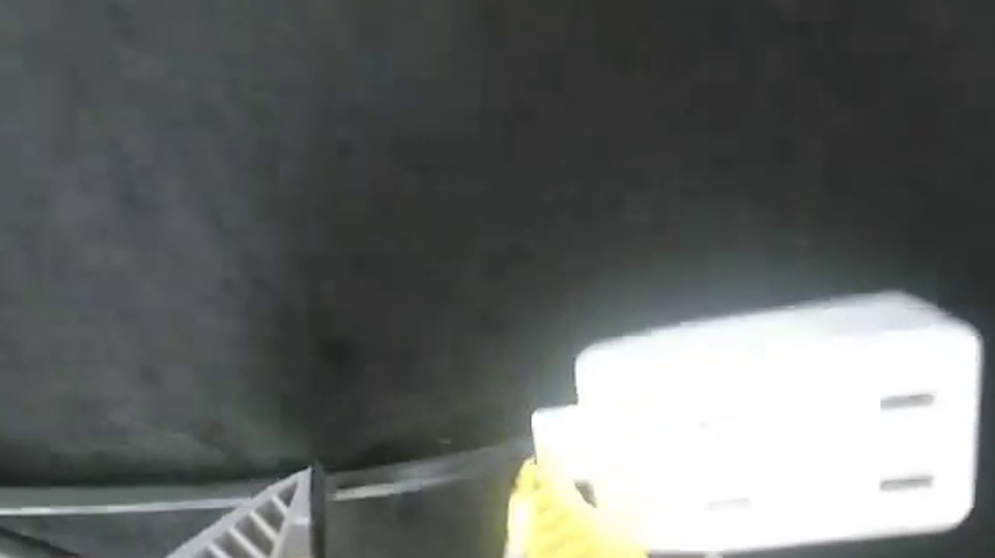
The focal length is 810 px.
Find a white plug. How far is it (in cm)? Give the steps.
Position in the image: (782, 433)
Opposite edges: (750, 315), (772, 547)
Size in the image = sqrt((772 - 750)^2 + (547 - 315)^2) = 233 px
Physical size ≈ 3.4 cm
Depth = focal length * physical size / size in the image = 810 * 3.4 / 233 = 11.8 cm
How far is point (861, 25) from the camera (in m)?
0.113
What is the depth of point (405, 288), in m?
0.123
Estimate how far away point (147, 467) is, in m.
0.131
